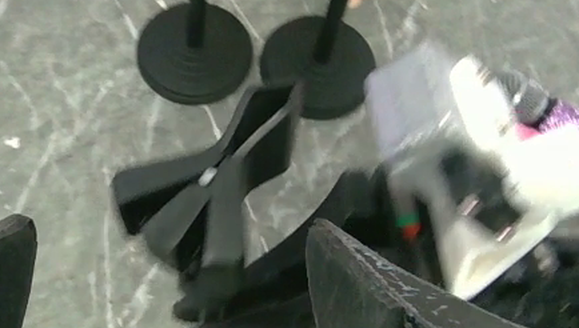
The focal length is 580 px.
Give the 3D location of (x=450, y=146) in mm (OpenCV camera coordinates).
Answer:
(45, -5, 173)

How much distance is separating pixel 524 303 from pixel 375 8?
0.446 m

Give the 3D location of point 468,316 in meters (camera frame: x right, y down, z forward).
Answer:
(0.026, 0.022, 0.090)

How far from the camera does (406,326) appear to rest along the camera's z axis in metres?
0.085

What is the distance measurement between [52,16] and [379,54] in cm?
33.1

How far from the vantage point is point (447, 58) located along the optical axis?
0.608 feet

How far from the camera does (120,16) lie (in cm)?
56.2

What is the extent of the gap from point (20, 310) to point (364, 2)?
0.552 m

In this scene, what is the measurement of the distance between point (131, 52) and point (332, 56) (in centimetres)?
19.5

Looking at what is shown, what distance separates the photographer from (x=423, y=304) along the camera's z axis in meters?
0.093

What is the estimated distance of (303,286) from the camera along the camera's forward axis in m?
0.251

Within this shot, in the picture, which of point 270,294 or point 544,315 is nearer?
point 544,315

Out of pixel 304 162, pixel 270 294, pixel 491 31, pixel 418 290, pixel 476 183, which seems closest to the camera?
pixel 418 290

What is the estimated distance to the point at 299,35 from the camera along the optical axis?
1.858ft

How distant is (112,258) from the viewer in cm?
46.9

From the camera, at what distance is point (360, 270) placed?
4.28 inches

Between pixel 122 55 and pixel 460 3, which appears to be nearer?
pixel 122 55

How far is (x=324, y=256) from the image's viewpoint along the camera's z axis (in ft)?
0.426

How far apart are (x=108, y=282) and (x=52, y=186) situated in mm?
100

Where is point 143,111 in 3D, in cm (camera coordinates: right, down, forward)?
(-13.7, -4.9, 52.6)

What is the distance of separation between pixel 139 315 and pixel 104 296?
3.3 cm

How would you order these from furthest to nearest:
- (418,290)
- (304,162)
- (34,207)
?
(304,162), (34,207), (418,290)

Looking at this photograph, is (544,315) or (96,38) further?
(96,38)
